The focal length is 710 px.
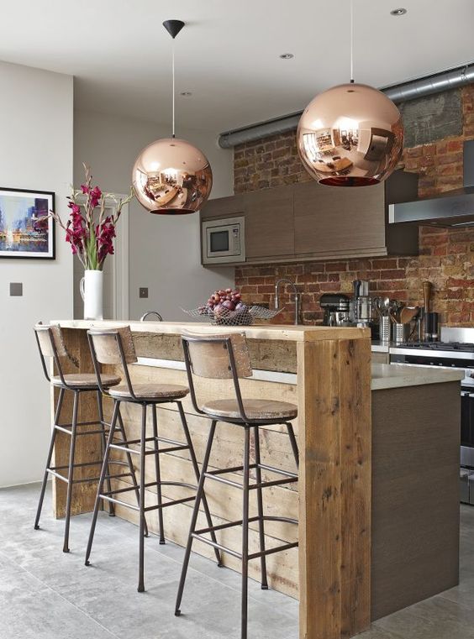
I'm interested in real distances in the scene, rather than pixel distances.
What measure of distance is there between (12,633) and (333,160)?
6.80ft

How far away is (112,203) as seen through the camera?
6.00 metres

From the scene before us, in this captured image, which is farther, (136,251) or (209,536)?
(136,251)

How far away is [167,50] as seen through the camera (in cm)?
445

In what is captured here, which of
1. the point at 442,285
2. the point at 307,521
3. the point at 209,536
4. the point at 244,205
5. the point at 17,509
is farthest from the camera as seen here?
the point at 244,205

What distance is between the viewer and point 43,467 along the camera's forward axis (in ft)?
16.1

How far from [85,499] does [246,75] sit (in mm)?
3003

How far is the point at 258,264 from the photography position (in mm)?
6145

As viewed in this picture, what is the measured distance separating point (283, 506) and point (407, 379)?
76 cm

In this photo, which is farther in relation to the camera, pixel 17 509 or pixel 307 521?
pixel 17 509

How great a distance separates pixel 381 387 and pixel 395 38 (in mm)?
2504

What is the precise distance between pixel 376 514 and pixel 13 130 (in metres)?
3.52

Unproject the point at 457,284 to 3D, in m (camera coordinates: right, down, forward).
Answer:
(1.55, -0.25, 4.99)

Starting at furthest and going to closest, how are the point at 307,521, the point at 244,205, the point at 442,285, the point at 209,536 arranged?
1. the point at 244,205
2. the point at 442,285
3. the point at 209,536
4. the point at 307,521

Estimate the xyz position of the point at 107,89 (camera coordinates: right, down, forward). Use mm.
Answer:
(-964, -1709, 5289)

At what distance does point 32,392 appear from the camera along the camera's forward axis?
488 centimetres

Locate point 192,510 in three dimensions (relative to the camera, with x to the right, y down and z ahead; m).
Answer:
(-0.22, 0.94, 3.52)

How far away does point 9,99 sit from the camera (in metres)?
4.75

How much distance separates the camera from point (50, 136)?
16.2 ft

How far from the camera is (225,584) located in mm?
3047

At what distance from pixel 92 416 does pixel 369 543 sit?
206 cm

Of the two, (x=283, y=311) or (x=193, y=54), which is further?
(x=283, y=311)

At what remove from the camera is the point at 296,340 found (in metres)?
2.49
